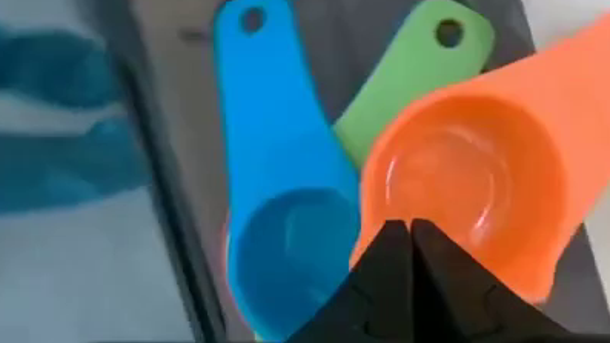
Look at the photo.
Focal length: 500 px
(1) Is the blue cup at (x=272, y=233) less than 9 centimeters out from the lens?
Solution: no
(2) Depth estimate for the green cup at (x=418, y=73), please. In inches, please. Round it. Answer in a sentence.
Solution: In camera coordinates, the green cup at (x=418, y=73) has a depth of 6 inches.
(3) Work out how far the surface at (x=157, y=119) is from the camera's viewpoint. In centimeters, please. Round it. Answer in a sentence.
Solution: The depth of the surface at (x=157, y=119) is 27 centimeters.
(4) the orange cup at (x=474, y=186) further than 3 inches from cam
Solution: yes
